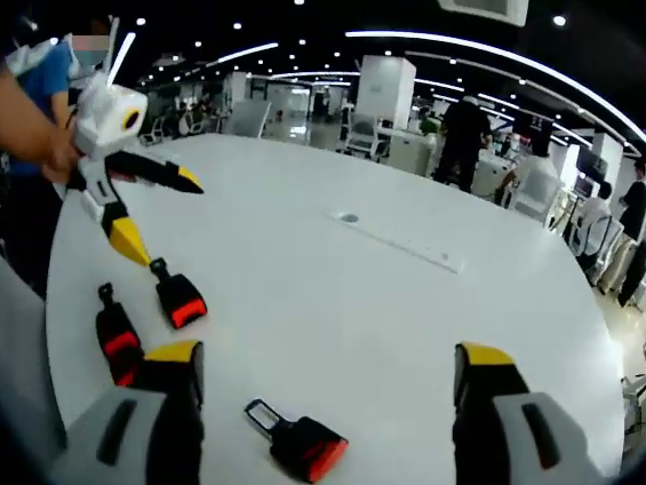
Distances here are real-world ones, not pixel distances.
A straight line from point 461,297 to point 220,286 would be thirty-seven centimetres long.
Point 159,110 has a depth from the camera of four hundred twenty-nine centimetres.
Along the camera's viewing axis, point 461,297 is thirty-four centimetres out.
